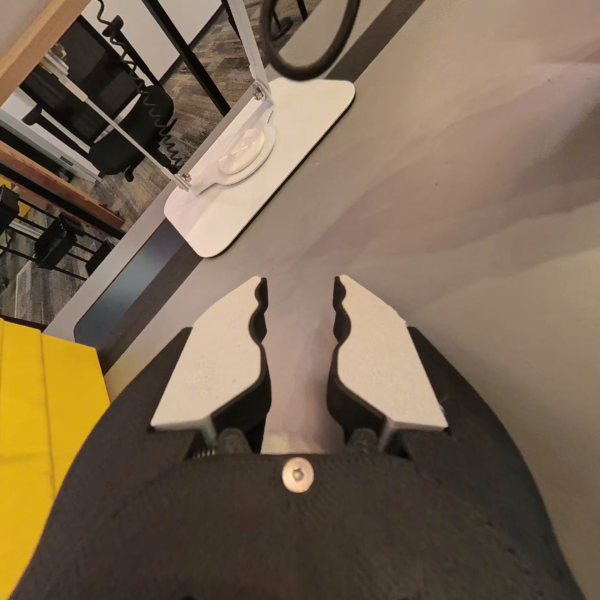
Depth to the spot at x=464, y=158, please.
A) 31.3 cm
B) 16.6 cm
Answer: B
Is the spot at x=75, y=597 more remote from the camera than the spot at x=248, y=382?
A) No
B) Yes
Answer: A
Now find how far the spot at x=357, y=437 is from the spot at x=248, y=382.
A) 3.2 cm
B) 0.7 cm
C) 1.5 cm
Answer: A
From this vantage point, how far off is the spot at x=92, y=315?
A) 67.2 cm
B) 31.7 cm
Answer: B
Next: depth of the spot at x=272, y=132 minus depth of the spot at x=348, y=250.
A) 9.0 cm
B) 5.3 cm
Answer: A
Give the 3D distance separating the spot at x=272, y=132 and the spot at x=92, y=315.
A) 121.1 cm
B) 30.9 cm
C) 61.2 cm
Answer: B
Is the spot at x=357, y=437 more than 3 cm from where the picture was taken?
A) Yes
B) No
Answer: A
